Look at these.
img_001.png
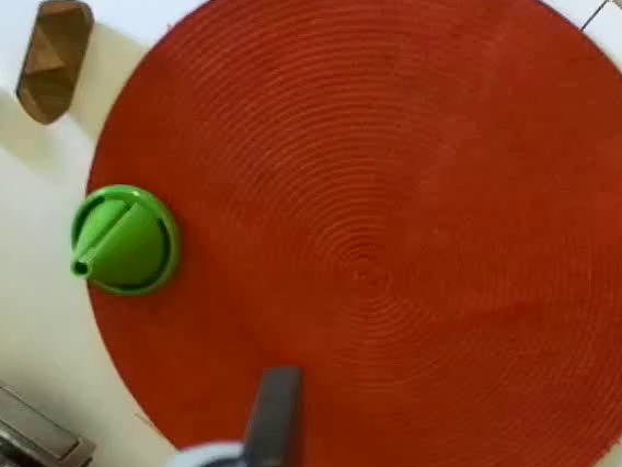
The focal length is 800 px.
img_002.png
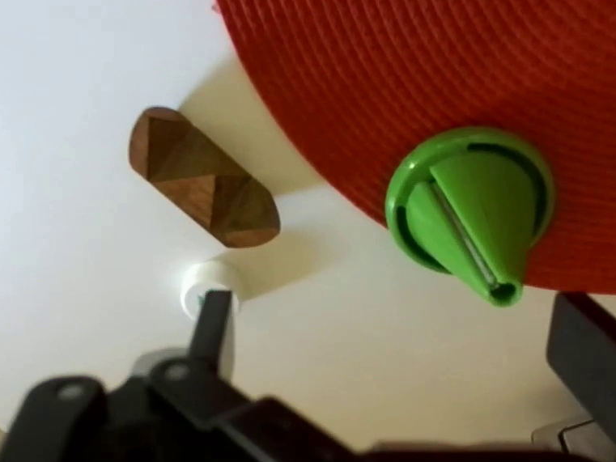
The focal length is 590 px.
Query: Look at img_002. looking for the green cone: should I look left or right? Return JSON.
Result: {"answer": "right"}
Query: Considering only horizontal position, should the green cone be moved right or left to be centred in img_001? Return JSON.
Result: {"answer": "right"}
